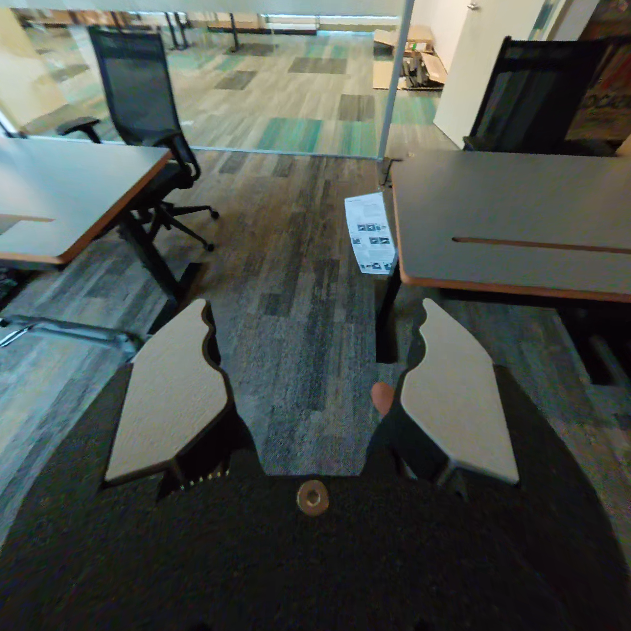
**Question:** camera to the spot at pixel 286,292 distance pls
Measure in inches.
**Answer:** Roughly 63.8 in.

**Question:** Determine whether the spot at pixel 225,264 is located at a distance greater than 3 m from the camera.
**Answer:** No.

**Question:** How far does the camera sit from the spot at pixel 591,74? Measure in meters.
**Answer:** Roughly 1.177 m.

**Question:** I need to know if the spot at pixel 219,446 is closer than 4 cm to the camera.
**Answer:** No.

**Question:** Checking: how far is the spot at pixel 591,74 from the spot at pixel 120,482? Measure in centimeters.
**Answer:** Roughly 202.2 cm.

